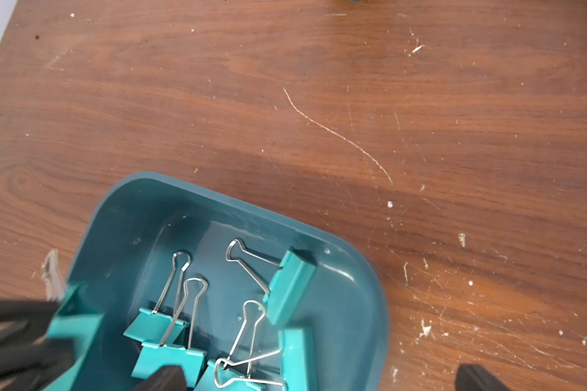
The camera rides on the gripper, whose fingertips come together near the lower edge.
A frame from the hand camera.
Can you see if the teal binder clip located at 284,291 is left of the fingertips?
Yes.
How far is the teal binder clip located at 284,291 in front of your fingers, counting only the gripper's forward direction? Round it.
Roughly 0.12 metres ahead of the tips.
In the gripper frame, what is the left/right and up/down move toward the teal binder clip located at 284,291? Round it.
Move the gripper 0.02 metres to the left and 0.07 metres down.
